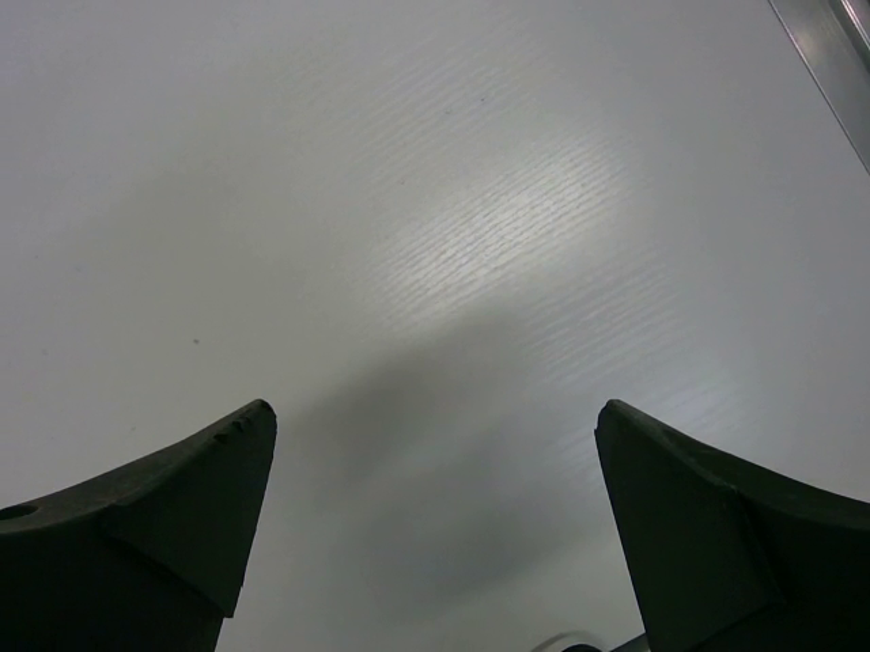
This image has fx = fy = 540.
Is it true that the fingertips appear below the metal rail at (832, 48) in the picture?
Yes

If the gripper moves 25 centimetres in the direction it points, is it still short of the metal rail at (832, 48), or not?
No

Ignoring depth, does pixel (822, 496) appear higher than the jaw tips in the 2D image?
No

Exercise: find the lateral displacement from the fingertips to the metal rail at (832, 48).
17.8 centimetres right

